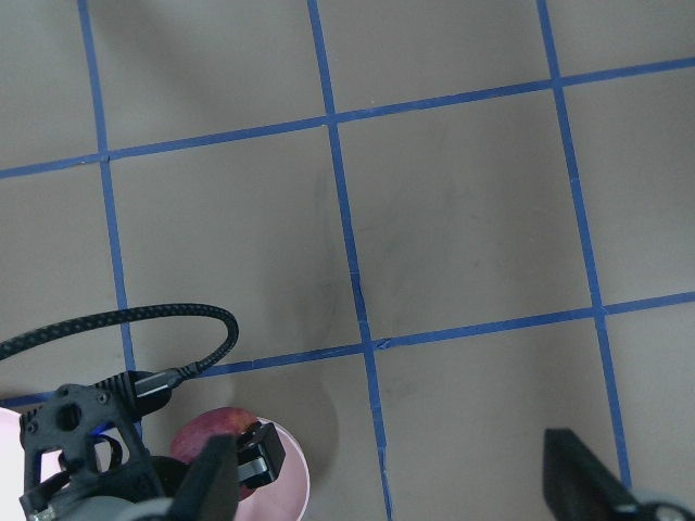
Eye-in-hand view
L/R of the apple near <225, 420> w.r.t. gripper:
Left
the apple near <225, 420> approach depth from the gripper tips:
0.220 meters
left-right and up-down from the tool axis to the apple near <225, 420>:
Left: 0.110 meters and down: 0.089 meters
